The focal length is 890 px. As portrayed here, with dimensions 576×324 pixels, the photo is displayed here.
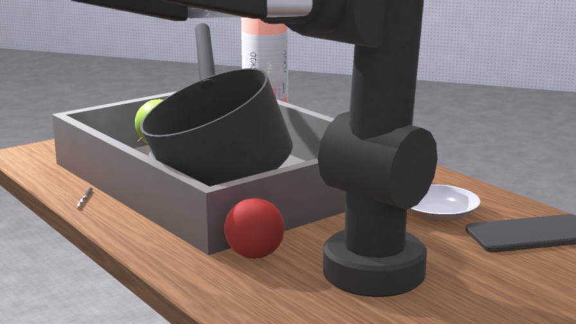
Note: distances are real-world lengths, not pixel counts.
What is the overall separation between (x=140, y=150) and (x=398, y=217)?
560 millimetres

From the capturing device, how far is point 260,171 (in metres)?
1.06

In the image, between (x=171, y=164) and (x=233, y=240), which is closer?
(x=233, y=240)

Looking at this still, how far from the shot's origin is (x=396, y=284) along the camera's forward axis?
2.955ft

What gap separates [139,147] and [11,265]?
1177 millimetres

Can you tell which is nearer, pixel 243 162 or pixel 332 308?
pixel 332 308

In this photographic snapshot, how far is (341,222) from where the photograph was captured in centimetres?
109.1

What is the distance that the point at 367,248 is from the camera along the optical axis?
0.91m

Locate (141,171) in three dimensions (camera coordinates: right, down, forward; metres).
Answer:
(-0.179, 0.011, 1.090)

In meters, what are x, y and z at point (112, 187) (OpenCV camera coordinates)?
(-0.230, 0.033, 1.165)

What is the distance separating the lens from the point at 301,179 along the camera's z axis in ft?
3.48

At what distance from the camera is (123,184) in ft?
3.73

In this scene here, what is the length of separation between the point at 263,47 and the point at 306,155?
0.24 metres

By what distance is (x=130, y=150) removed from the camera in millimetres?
1119

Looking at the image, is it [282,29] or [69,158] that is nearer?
[69,158]

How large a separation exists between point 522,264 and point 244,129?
0.35 meters

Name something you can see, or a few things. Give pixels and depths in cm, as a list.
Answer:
- pot [226,137]: 103.5 cm
- bowl [445,204]: 113.5 cm
- ball [254,228]: 95.6 cm

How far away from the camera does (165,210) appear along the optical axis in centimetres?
106.0
